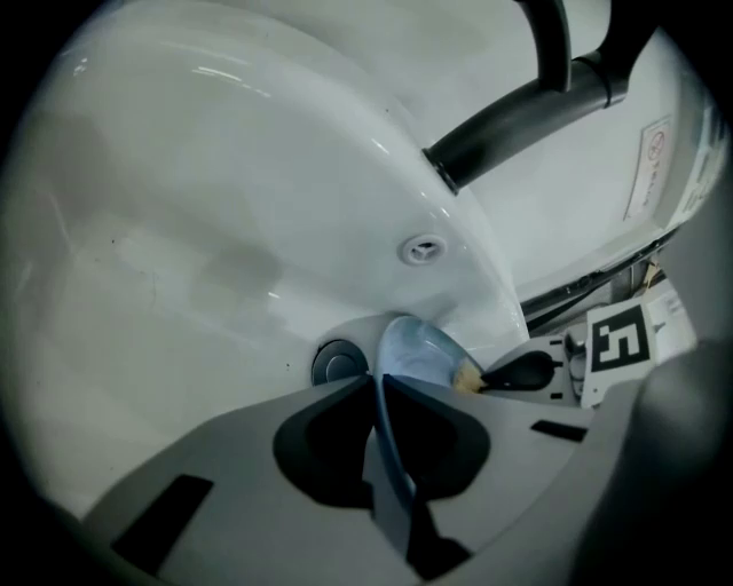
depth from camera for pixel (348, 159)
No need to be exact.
7 centimeters
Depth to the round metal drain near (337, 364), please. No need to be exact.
15 centimeters
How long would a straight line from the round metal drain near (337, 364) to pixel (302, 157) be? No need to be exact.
15 centimeters
